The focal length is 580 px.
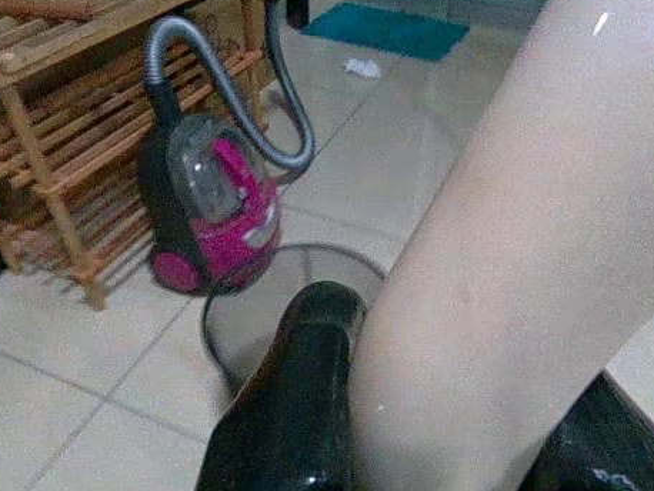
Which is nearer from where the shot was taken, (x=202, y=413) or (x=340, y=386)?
(x=340, y=386)

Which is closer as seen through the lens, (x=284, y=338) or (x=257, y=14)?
(x=284, y=338)

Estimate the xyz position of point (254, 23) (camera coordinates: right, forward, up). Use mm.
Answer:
(-149, 1235, 465)

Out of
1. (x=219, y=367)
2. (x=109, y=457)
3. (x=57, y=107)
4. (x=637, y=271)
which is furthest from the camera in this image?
(x=57, y=107)

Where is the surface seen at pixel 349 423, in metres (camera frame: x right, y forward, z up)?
(0.002, 0.061, -0.019)

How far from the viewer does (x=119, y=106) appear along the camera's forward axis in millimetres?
1053

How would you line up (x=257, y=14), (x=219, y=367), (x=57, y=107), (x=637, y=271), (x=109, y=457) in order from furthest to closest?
(x=257, y=14)
(x=57, y=107)
(x=109, y=457)
(x=219, y=367)
(x=637, y=271)

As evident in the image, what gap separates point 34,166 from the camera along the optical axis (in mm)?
825

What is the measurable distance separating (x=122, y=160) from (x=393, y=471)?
3.845 ft

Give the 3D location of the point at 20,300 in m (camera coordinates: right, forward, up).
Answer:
(-0.526, 1.031, -0.095)

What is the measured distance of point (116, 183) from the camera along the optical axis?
113.4 centimetres

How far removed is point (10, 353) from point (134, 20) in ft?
1.81

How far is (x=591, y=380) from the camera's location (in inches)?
2.33

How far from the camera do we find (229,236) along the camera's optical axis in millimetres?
945

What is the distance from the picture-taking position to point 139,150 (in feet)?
3.07

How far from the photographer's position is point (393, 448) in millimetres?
64

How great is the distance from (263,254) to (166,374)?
290 millimetres

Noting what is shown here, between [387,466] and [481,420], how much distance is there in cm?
1.3

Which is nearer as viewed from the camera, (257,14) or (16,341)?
(16,341)

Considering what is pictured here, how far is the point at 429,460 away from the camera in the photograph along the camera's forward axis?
2.46 inches

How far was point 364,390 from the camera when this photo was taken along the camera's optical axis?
6.5 centimetres

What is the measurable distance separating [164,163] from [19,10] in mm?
279
